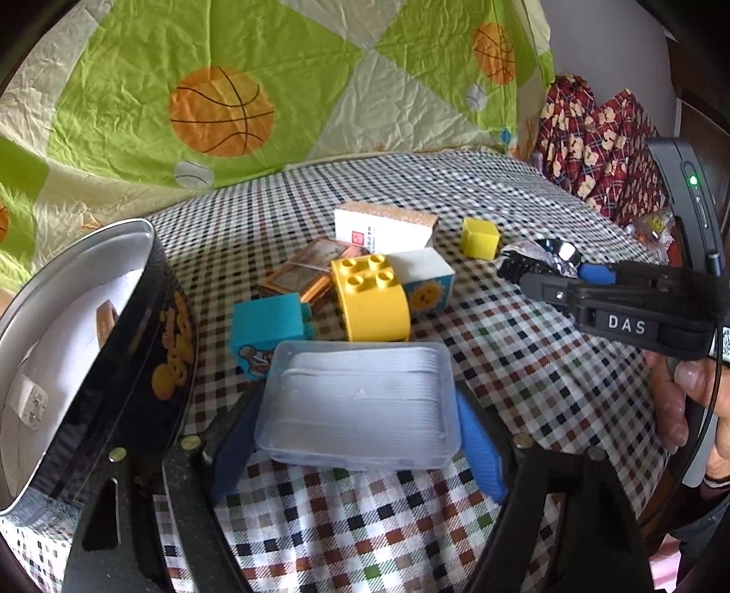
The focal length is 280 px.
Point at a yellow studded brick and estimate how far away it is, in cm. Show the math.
Pixel: (372, 297)
Edges: (340, 307), (404, 292)
Span in pixels = √((404 − 340)² + (307 − 292)²) = 66 px
True span ≈ 3.3 cm
Depth = focal length × true span / span in pixels = 280 × 3.3 / 66 = 14.0 cm
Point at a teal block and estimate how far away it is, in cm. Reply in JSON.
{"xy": [267, 326], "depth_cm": 13.6}
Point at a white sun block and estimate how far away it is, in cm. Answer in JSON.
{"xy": [424, 283], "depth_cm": 16.0}
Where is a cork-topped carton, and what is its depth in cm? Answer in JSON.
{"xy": [383, 228], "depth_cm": 19.7}
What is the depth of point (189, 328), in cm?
15.8
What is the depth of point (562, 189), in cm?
40.9
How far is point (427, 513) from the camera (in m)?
0.094
